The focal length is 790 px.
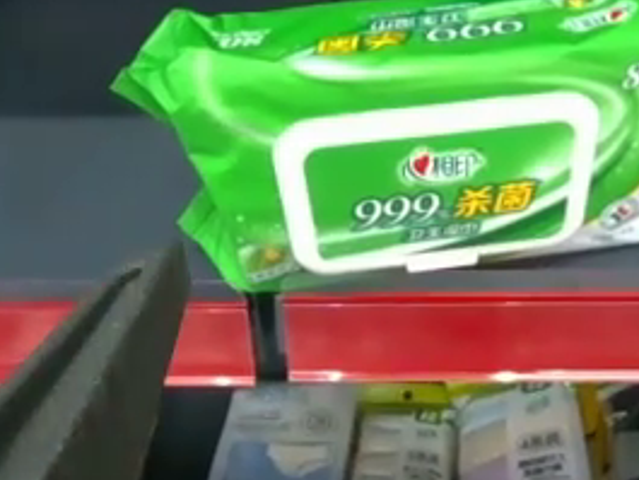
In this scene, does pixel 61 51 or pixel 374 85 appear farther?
pixel 61 51

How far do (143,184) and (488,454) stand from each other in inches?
16.51

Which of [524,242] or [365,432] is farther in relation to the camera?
[365,432]

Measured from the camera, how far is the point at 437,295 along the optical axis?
34.5 centimetres

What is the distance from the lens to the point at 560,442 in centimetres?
66.5

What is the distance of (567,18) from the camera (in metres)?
0.29

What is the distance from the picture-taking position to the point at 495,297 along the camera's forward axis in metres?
0.34

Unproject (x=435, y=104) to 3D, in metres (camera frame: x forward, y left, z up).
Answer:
(0.286, -0.042, 0.048)

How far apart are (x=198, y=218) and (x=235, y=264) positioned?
0.03 meters

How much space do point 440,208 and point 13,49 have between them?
0.35m

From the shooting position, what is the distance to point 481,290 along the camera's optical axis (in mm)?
342

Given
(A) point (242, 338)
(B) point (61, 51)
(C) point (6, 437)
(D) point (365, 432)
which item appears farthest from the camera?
(D) point (365, 432)

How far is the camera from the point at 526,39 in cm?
28.4

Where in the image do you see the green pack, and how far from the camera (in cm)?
(430,109), 28.7 cm

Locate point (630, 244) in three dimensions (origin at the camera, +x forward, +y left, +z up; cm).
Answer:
(34.4, -14.0, -0.2)

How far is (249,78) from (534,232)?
0.429 ft

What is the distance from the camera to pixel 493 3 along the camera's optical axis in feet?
1.02

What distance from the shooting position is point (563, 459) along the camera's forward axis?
2.139 feet
